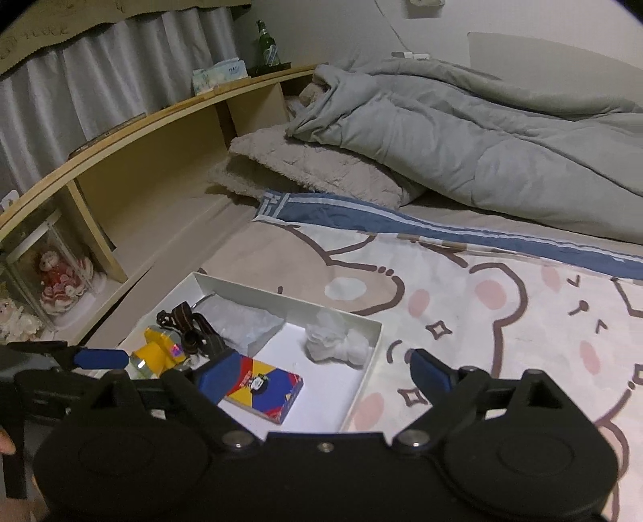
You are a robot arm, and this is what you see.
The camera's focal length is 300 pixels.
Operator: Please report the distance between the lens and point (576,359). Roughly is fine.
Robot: 11 inches
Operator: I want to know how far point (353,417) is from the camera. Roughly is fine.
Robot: 12 inches
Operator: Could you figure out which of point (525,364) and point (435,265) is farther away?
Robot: point (435,265)
